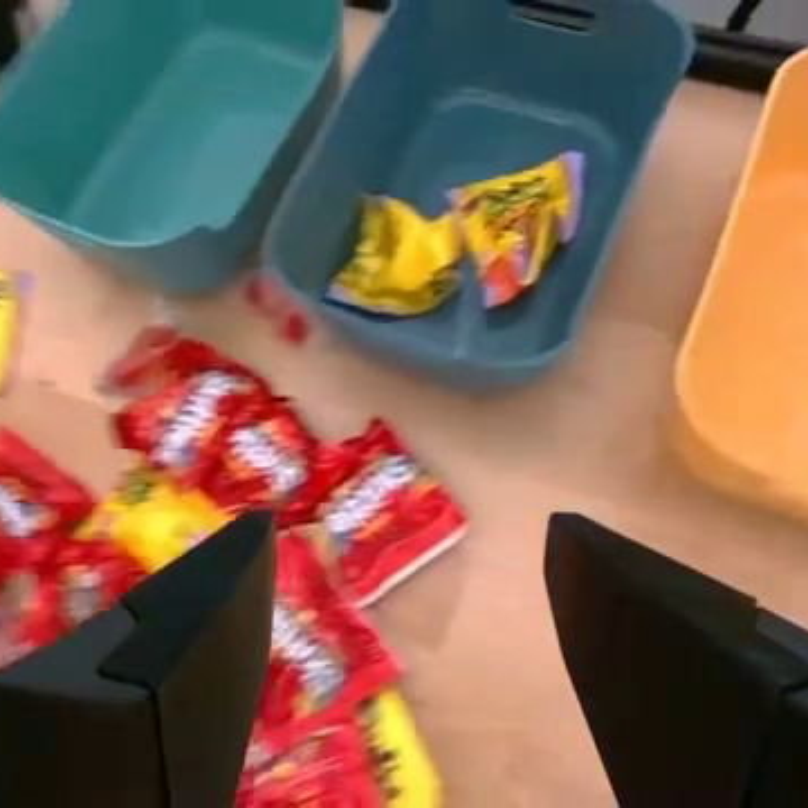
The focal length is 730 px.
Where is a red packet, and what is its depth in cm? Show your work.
Location: (391, 515)
Edge pixels: (325, 544), (426, 474)
Span in pixels = √((426 − 325)² + (544 − 474)²) = 123 px
Real span ≈ 5.9 cm
Distance from the camera = focal length × real span / span in pixels = 730 × 5.9 / 123 = 35.0 cm
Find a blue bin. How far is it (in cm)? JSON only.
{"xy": [501, 81], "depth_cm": 41.2}
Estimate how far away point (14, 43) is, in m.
0.47
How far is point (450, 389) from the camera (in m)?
0.37
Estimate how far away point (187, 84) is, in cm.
46.6
